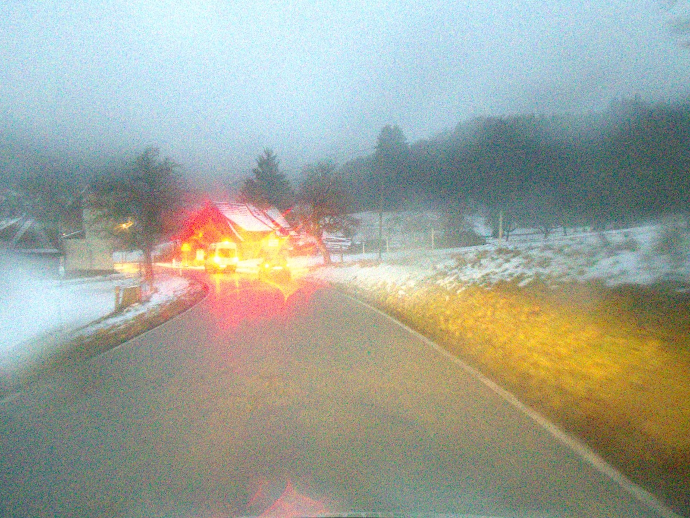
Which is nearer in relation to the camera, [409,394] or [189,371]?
[409,394]

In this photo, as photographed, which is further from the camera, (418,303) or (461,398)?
(418,303)

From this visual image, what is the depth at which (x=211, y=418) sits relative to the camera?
261 inches

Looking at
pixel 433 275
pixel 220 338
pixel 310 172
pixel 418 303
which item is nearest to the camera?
pixel 220 338

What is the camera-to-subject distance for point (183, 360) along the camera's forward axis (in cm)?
1023

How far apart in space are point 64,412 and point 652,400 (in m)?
5.54

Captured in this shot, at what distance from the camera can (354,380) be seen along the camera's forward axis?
8.37 meters

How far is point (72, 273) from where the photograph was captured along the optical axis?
6959 centimetres

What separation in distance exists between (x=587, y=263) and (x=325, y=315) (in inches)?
286

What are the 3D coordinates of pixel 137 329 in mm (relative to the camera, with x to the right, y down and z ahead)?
(-4675, 1506, 15675)

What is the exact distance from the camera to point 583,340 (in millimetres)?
7970

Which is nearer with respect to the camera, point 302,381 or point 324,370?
point 302,381

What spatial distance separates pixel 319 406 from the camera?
7.16 meters

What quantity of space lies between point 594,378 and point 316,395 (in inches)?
115

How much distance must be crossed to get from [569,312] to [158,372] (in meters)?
5.46

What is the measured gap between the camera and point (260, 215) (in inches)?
2350

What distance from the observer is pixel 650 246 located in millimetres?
11375

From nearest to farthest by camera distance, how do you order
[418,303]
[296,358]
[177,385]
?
[177,385] < [296,358] < [418,303]

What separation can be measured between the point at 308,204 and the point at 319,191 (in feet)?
6.15

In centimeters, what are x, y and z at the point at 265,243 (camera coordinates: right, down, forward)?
(-684, -127, 5973)

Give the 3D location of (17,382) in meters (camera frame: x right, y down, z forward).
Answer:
(-4.27, 1.53, 9.08)

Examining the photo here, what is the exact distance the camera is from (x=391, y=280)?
24.5 meters

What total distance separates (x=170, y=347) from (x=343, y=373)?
13.5ft
